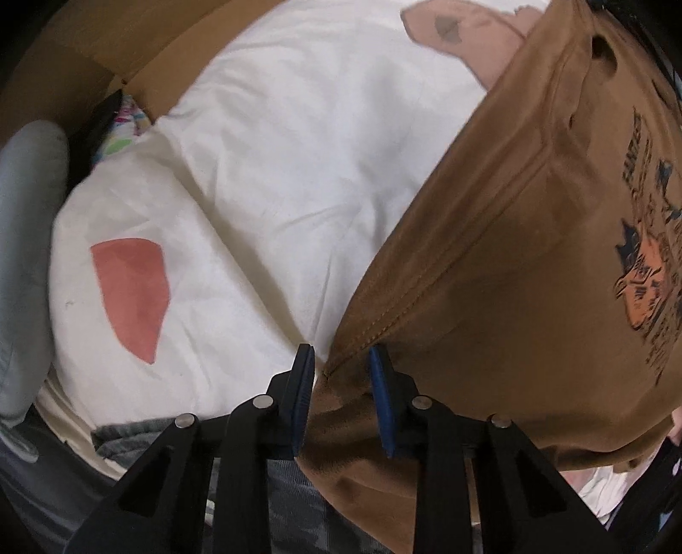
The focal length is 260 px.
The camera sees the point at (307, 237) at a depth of 137 millimeters.
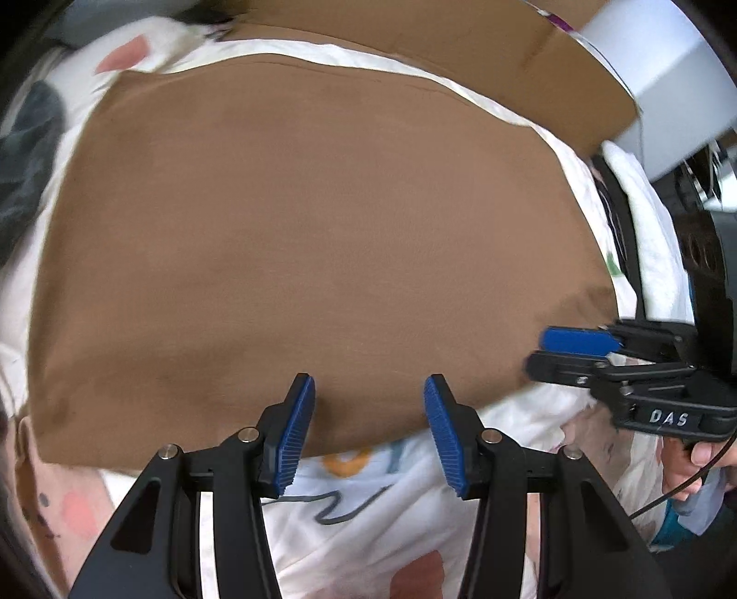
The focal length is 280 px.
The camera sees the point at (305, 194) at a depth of 191 millimeters.
